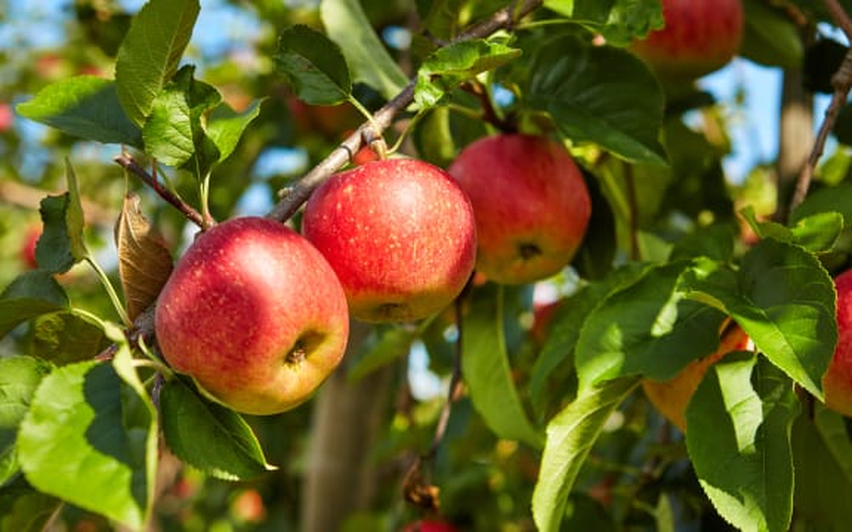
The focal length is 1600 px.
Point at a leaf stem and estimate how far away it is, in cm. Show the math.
Pixel: (110, 290)
Edges: (89, 256), (129, 325)
Size in the image = √((129 - 89)² + (325 - 256)²) = 80 px
Real size ≈ 3.2 cm
Distance = focal length · real size / size in the image = 1600 · 3.2 / 80 = 64.0 cm
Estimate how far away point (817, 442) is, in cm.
73.1
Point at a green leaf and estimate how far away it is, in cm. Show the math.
Pixel: (780, 308)
Edges: (741, 263), (827, 367)
Size in the image = √((827 - 741)² + (367 - 263)²) = 135 px
Real size ≈ 5.5 cm
Distance = focal length · real size / size in the image = 1600 · 5.5 / 135 = 65.2 cm
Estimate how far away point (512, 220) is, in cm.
78.0
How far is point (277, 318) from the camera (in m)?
0.61
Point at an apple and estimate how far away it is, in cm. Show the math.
Pixel: (253, 316)
Edges: (200, 235), (305, 399)
Size in the image = √((305 - 200)² + (399 - 235)²) = 195 px
Real size ≈ 7.4 cm
Distance = focal length · real size / size in the image = 1600 · 7.4 / 195 = 60.7 cm
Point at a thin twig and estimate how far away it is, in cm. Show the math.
Pixel: (160, 189)
Edges: (119, 155), (206, 225)
Size in the image = √((206 - 119)² + (225 - 155)²) = 112 px
Real size ≈ 4.5 cm
Distance = focal length · real size / size in the image = 1600 · 4.5 / 112 = 64.3 cm
